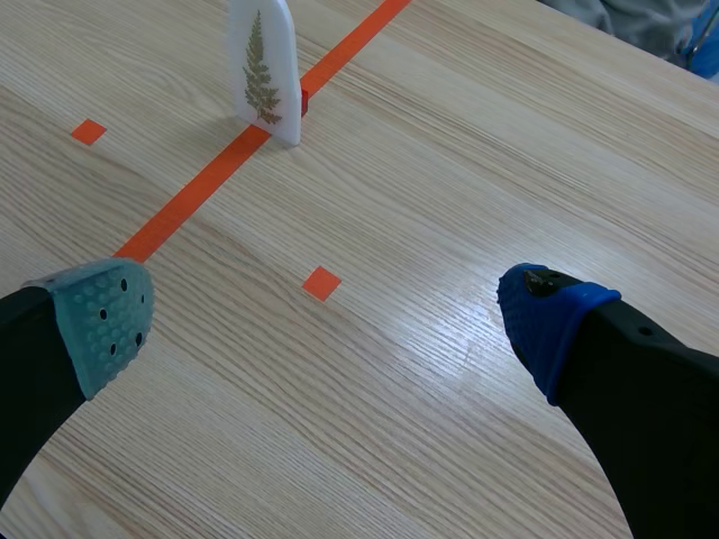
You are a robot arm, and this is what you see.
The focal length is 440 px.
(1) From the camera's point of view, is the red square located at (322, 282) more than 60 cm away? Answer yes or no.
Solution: No
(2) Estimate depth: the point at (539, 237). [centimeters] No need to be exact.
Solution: Approx. 34 cm
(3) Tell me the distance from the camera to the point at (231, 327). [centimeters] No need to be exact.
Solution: Approx. 28 cm
